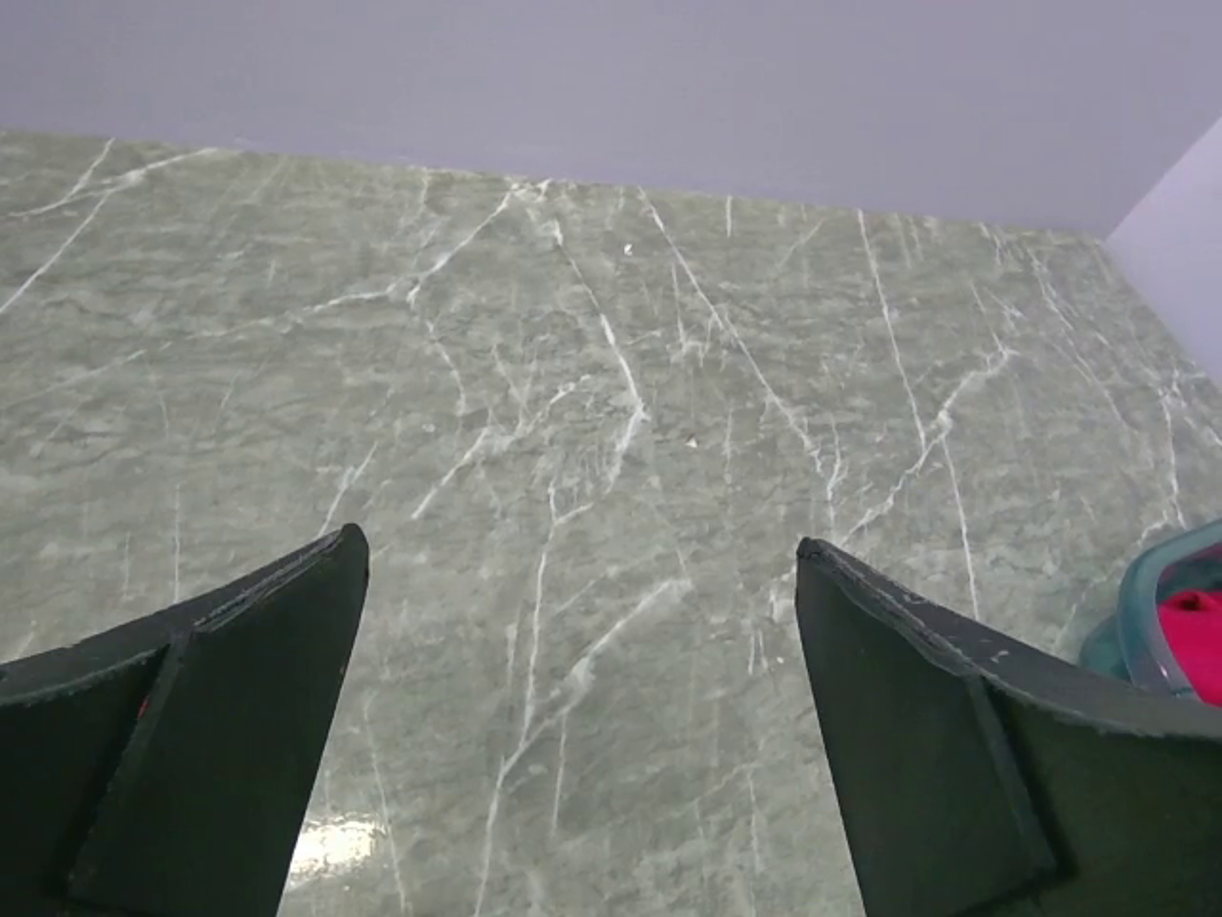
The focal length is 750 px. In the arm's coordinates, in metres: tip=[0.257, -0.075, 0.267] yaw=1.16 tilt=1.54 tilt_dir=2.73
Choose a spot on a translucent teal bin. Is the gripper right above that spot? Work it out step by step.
Translucent teal bin: pixel (1127, 648)
Where the gripper would land: (452, 828)
Offset right in the image ~ 0.358 m
Offset up in the image ~ 0.102 m
Image right, in the arm's axes = (cos(yaw), sin(yaw)) = (cos(1.16), sin(1.16)) = (0.399, 0.917)
Image up, in the arm's axes = (-sin(yaw), cos(yaw)) = (-0.917, 0.399)
Move = offset right * image right + offset up * image up = 0.358 * (0.399, 0.917) + 0.102 * (-0.917, 0.399) = (0.049, 0.369) m
Target = tip + move = (0.257, -0.075) + (0.049, 0.369) = (0.306, 0.294) m
Length of the move = sqrt(0.049**2 + 0.369**2) = 0.372 m
Lined up (within 0.02 m)? 0.372 >= 0.02, so no
